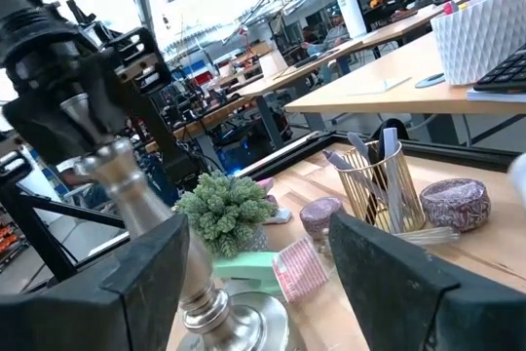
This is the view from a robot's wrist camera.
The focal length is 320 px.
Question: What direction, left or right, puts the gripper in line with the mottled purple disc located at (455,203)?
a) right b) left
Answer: a

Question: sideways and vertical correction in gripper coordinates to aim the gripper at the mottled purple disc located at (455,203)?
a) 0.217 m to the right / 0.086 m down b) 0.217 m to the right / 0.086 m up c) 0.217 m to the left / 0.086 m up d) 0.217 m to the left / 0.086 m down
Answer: a

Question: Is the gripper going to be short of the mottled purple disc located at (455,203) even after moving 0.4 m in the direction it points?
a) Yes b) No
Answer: b

